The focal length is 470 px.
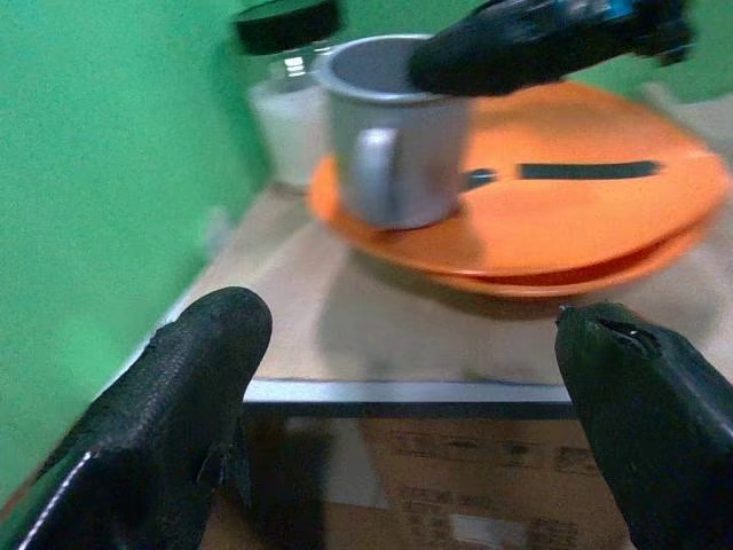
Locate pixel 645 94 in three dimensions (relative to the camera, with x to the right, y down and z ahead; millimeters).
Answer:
(246, -161, 414)

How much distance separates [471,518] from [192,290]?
0.518m

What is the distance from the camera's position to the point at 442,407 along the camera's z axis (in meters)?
0.246

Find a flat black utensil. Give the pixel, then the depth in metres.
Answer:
(584,170), 0.282 metres

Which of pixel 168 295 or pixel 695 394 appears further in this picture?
pixel 168 295

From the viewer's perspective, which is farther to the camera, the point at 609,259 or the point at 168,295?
the point at 168,295

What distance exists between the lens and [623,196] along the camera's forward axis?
10.06 inches

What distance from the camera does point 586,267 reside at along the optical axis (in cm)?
21.6

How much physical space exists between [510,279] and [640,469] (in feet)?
0.496

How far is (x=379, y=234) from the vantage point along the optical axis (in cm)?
24.7

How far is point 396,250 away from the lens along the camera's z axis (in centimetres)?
23.7

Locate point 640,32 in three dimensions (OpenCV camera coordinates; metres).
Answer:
(0.074, -0.066, 0.127)

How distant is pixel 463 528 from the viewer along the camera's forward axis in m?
0.681

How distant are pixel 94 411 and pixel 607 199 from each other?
0.870 feet

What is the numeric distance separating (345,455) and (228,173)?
64.2 cm

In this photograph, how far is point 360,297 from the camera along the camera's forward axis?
0.307m

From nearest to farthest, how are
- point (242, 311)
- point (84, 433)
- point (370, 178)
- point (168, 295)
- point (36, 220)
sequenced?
point (84, 433)
point (242, 311)
point (370, 178)
point (36, 220)
point (168, 295)

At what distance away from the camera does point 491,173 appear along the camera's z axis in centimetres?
29.3
